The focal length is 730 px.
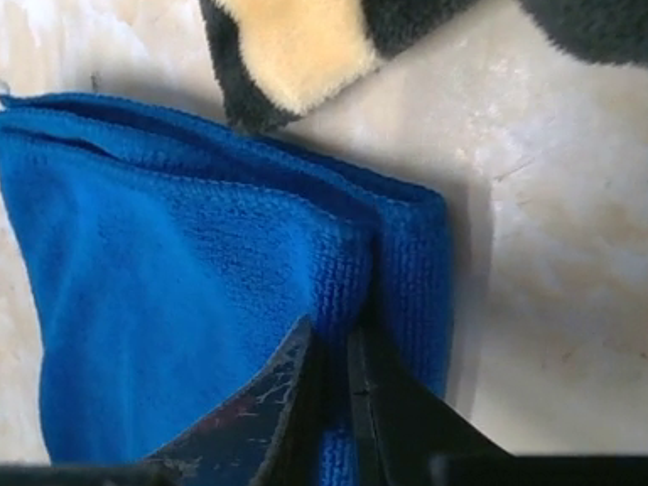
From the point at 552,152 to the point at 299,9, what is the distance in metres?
0.054

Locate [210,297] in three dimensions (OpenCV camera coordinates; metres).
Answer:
(-0.027, 0.013, 0.178)

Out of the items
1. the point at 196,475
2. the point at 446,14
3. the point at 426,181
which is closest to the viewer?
the point at 196,475

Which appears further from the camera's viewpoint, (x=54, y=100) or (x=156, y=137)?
(x=54, y=100)

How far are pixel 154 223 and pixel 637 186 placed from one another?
11.8 cm

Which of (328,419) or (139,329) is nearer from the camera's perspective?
(328,419)

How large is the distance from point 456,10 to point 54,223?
15.5 cm

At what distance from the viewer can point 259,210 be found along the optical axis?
154mm

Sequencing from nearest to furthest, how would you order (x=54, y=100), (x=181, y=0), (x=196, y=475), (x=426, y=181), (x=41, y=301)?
(x=196, y=475) → (x=426, y=181) → (x=181, y=0) → (x=54, y=100) → (x=41, y=301)

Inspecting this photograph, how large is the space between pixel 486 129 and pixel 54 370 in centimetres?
18.1

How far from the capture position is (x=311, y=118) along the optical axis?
0.158m

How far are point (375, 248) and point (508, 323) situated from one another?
0.093 feet

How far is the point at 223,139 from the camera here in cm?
17.0

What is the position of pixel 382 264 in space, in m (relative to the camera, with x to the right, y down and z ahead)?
(0.011, 0.004, 0.137)

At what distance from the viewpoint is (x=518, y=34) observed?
120 millimetres

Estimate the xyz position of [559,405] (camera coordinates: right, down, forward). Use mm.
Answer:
(43, 30, 132)

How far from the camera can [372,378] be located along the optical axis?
4.22 inches

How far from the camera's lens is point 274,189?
6.13 inches

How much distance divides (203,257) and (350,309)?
0.048 meters

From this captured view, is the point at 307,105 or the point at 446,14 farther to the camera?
the point at 307,105

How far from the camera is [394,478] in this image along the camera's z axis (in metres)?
0.070

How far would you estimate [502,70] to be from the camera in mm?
124

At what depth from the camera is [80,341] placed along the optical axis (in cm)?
23.9
